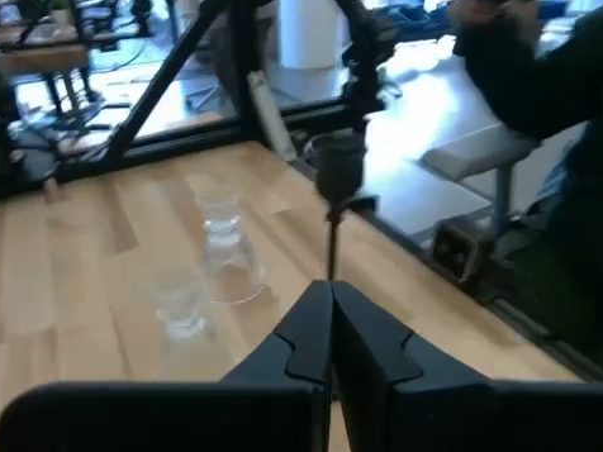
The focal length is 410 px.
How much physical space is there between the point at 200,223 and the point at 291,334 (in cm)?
42.5

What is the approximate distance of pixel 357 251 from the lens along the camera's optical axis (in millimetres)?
427

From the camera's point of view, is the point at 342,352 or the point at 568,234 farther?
the point at 568,234

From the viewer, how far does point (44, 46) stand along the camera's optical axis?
1.73 metres

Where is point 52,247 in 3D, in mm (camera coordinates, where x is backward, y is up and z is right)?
(-445, -24, -275)

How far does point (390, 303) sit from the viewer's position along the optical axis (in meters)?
0.36

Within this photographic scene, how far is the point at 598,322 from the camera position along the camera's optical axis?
62.0cm

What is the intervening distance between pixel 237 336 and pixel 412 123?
123.87 inches

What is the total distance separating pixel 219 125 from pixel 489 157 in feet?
1.59

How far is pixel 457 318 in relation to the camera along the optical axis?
0.34 metres

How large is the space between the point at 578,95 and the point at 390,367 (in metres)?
0.72

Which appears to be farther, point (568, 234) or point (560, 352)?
point (568, 234)

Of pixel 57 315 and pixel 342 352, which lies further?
pixel 57 315

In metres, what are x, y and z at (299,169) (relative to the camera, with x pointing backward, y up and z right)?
(-0.602, 0.083, -0.003)

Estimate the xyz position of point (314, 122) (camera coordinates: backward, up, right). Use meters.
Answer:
(-0.742, 0.187, 0.023)

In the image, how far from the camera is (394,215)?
207.8 cm

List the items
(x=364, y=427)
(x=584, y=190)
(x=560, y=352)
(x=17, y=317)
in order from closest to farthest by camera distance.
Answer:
1. (x=364, y=427)
2. (x=560, y=352)
3. (x=17, y=317)
4. (x=584, y=190)

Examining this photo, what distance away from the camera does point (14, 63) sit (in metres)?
1.60

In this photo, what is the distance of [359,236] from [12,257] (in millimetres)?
375

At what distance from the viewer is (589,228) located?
0.62 metres

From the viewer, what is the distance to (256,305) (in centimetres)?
36.2

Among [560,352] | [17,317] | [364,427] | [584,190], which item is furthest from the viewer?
[584,190]

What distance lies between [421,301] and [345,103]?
52.2cm
